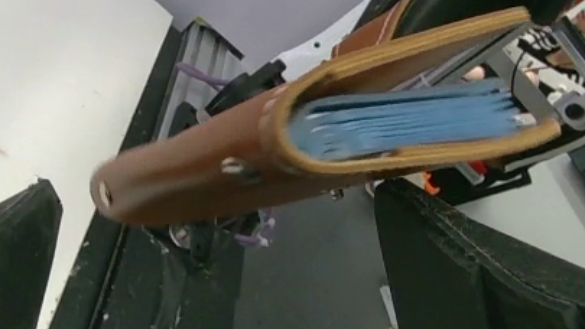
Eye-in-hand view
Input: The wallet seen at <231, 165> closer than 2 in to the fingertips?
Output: Yep.
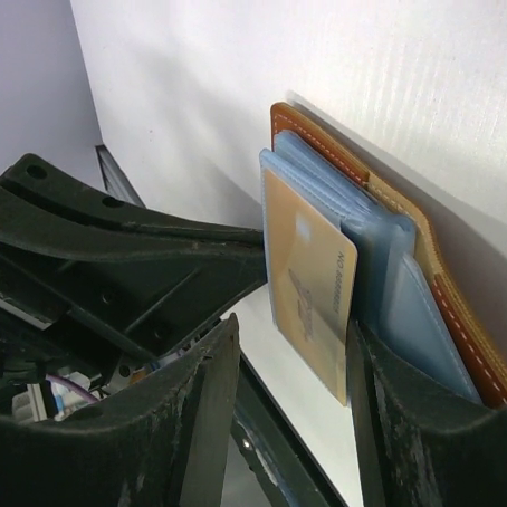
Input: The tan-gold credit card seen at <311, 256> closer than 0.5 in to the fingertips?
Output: Nope.
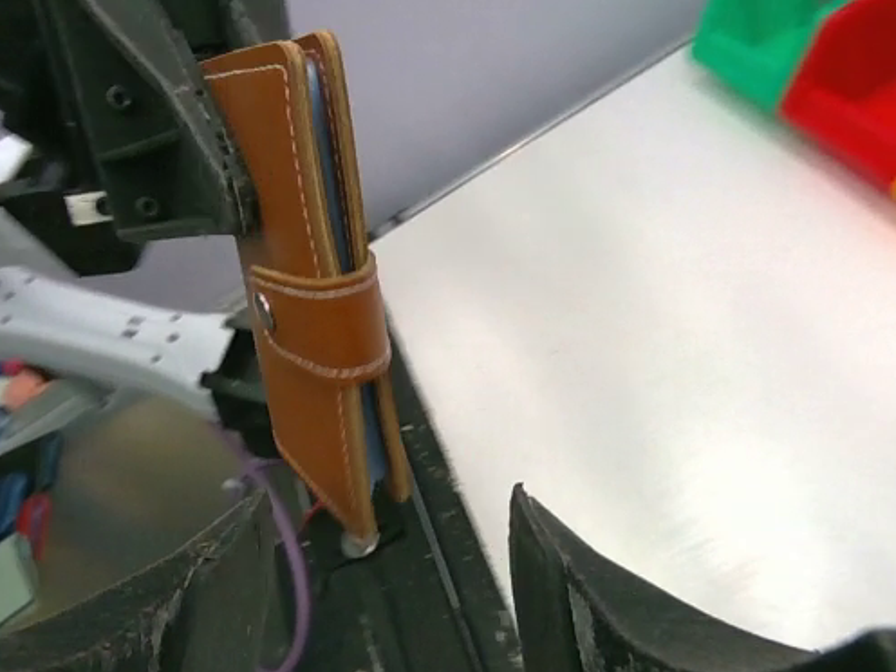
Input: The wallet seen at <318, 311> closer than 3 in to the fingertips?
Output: Yep.
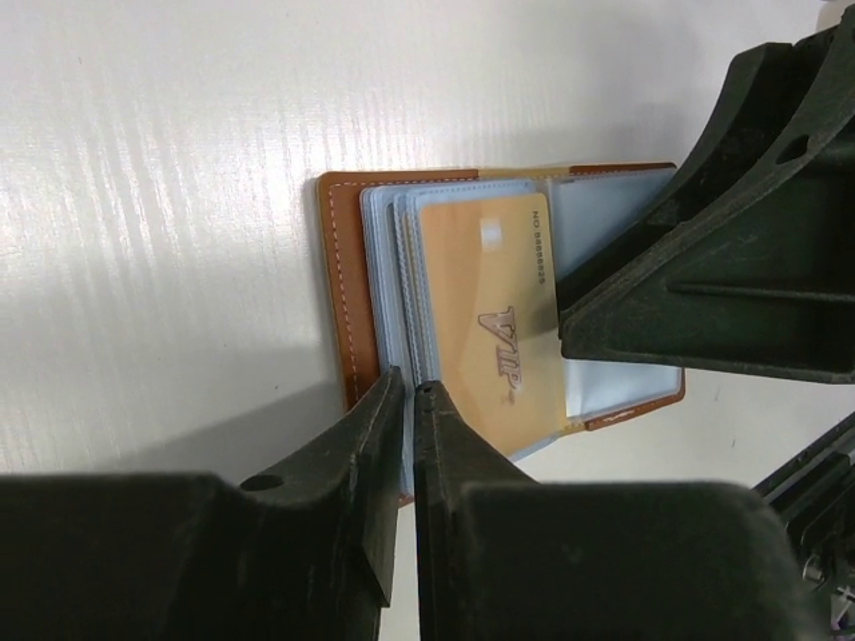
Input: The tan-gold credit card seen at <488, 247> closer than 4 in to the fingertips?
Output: Yep.
